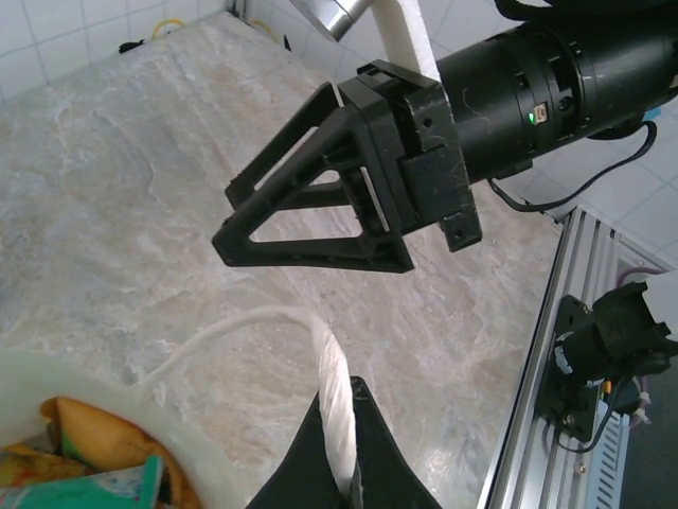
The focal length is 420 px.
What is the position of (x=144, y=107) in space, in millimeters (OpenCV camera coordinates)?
(-265, -204, 565)

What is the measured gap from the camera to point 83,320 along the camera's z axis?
15.58 inches

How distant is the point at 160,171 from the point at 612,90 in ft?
1.593

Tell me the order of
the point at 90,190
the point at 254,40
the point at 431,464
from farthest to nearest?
1. the point at 254,40
2. the point at 90,190
3. the point at 431,464

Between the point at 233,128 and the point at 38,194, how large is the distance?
256 millimetres

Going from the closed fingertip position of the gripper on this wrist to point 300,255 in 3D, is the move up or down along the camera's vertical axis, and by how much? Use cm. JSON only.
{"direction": "up", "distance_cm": 3.4}

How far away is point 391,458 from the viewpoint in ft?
0.197

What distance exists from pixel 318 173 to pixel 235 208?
0.279 feet

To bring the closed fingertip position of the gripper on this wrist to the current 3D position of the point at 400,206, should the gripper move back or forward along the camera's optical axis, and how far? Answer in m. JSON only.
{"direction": "forward", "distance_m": 0.055}

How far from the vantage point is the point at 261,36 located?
738mm

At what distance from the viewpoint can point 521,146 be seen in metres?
0.169

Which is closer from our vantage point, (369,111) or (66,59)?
(369,111)

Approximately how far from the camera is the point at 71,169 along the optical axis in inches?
18.93

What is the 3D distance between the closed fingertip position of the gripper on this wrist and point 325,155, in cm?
8.4

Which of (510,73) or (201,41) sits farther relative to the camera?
(201,41)

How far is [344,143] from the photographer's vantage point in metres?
0.144

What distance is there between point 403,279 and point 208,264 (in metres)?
0.240

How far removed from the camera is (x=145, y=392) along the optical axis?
1.238 feet

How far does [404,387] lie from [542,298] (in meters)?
0.269

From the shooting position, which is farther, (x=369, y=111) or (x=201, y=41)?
(x=201, y=41)

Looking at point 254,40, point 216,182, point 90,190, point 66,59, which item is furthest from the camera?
point 254,40

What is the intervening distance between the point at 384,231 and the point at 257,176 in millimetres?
87

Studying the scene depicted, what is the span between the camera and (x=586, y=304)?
1.979ft

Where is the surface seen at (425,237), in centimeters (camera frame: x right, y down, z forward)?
(12.3, -2.7, 58.5)

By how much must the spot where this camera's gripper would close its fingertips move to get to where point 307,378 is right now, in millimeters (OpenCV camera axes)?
(-32, 92, 333)

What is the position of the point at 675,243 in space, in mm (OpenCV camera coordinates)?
(562, -22, 684)

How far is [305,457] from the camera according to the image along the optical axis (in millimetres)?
63
